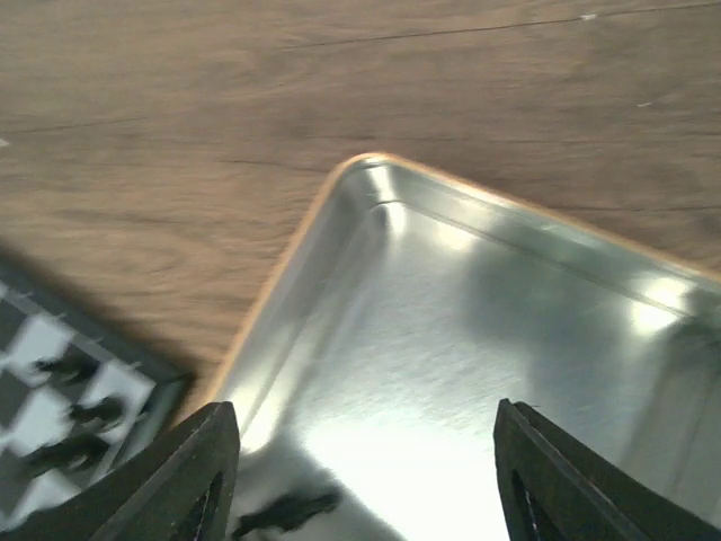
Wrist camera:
Depth reading at the point at 475,278? Tell me briefly. About 23 cm.
Judging from the image, how far is the point at 352,499 from the point at 666,409? Tell me briefly. Approximately 15 cm.
Out of the point at 666,409 and the point at 254,416, which one is the farther away? Tell me briefly. the point at 254,416
camera distance: the point at 499,239 less than the point at 331,64? Yes.
How far into the scene is the point at 657,195, counting from the camera? Tell me briefly. Roughly 22 cm from the viewpoint.
how far is it the point at 254,416 to the point at 657,195
Tell me briefly. I'd say 24 cm.
Estimate how far from the lens the point at 352,499 is. Tell me briefly. It's roughly 21 cm from the lens.
What is the Euclidean distance between the point at 331,64 and the point at 475,278? Tell me briefly. It's about 17 cm.
